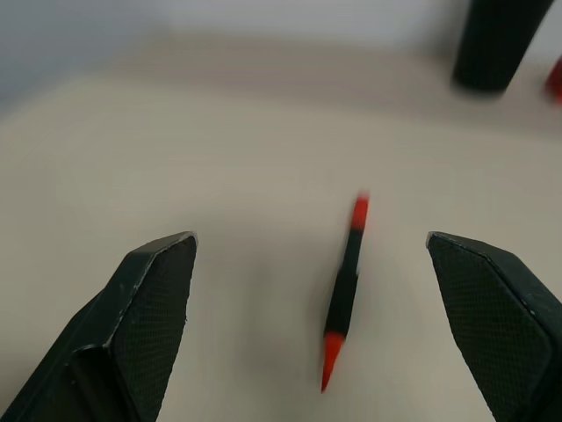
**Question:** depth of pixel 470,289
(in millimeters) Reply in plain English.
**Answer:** The depth of pixel 470,289 is 80 millimeters.

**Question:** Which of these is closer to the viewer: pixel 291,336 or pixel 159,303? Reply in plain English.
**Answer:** Depth-wise, of pixel 291,336 and pixel 159,303, the nearer is pixel 159,303.

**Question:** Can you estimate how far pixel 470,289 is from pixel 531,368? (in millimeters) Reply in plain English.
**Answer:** The actual distance between pixel 531,368 and pixel 470,289 is close to 22 millimeters.

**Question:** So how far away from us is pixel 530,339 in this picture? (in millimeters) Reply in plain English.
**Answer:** Along the camera's viewing axis, pixel 530,339 is 60 millimeters out.

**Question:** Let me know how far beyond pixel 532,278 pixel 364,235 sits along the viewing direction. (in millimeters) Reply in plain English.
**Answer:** Relative to pixel 532,278, pixel 364,235 is further back by 171 millimeters.

